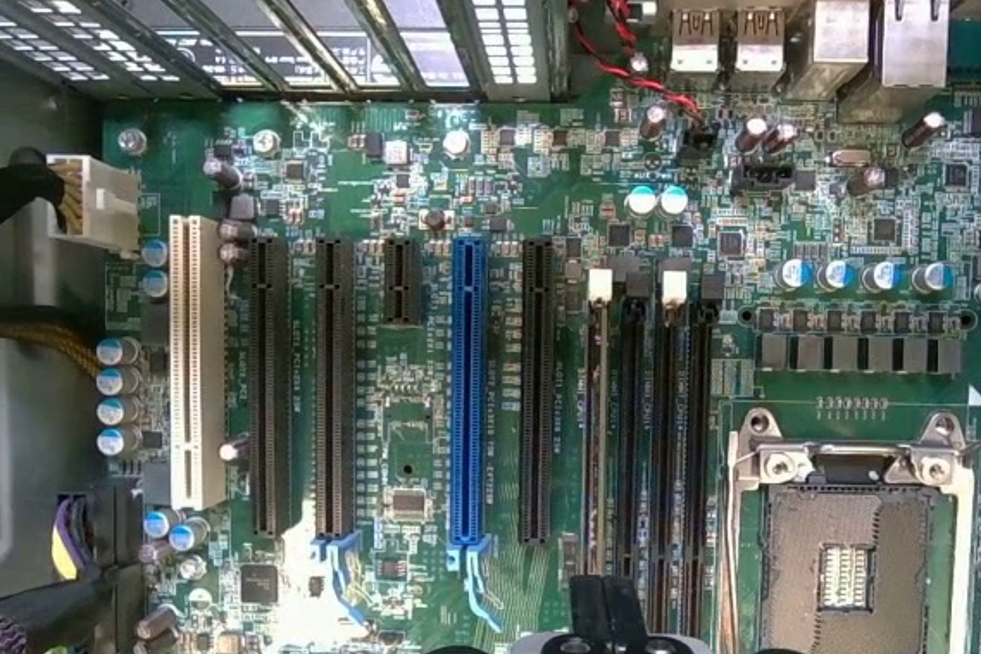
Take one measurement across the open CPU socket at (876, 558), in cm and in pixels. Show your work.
Physical size ≈ 6.4 cm
Edge pixels: (760, 555), (969, 561)
Size in pixels = sqrt((969 - 760)^2 + (561 - 555)^2) = 209 px
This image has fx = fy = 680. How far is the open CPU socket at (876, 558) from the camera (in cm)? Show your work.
Depth = focal length * physical size / size in pixels = 680 * 6.4 / 209 = 20.8 cm
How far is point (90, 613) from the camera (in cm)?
15.8
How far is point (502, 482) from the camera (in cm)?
21.0
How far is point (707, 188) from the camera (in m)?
0.20
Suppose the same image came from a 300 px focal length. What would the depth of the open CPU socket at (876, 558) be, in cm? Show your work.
Depth = focal length * physical size / size in pixels = 300 * 6.4 / 209 = 9.2 cm
